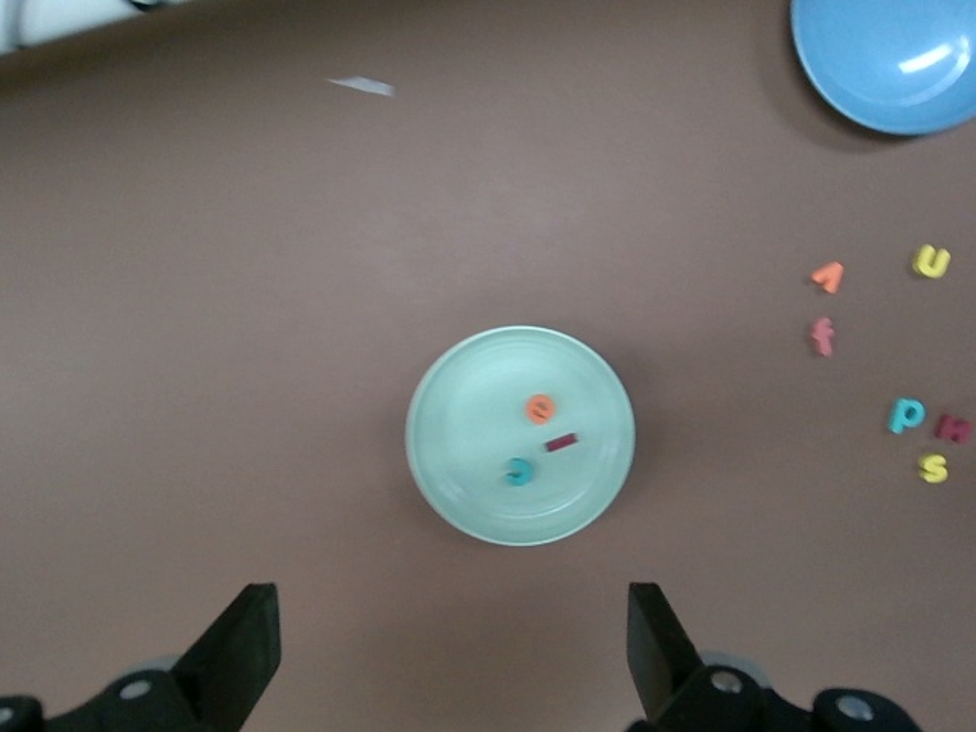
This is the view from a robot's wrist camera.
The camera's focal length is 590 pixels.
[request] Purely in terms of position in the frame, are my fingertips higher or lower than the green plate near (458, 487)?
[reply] Lower
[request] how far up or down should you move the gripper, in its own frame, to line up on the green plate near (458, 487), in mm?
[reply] Down by 75 mm
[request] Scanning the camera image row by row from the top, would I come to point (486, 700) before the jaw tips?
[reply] No
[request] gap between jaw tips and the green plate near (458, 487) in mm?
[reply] About 378 mm
